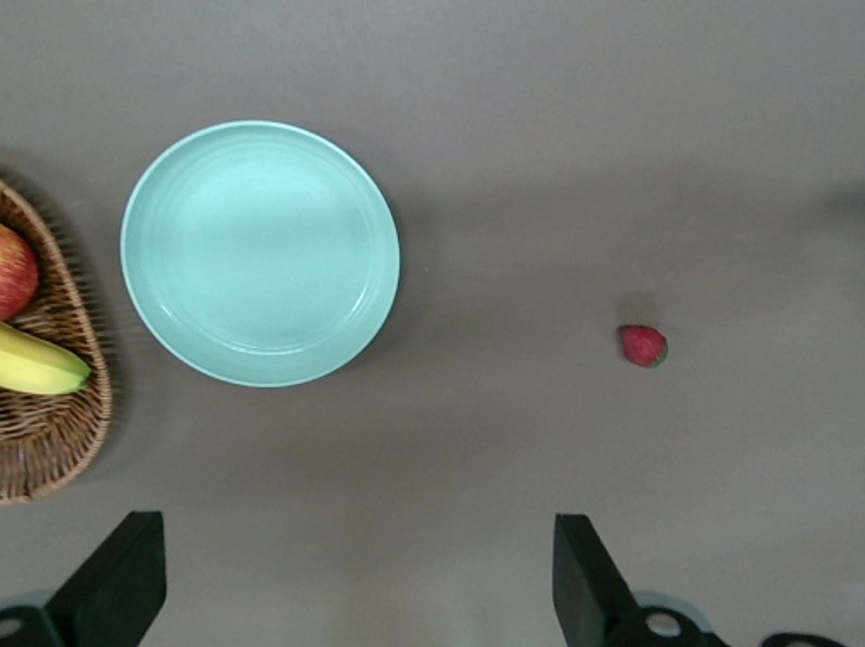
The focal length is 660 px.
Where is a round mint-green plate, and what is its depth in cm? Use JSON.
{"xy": [264, 255], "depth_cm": 49.3}
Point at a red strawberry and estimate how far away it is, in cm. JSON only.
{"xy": [644, 347], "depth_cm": 50.8}
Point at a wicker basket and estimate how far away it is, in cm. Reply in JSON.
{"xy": [45, 440], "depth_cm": 52.1}
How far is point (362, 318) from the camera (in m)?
0.50
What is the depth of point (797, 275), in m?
0.52
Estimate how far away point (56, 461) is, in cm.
51.6
